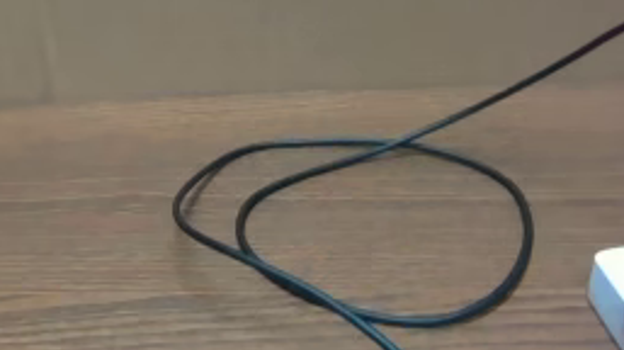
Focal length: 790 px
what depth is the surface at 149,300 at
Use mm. 399 millimeters
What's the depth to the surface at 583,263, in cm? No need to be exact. 44 centimeters
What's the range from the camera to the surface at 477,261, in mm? 436 millimeters
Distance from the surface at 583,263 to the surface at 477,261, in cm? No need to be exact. 5 centimeters
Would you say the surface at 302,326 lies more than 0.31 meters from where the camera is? Yep
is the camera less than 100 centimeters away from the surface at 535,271 Yep
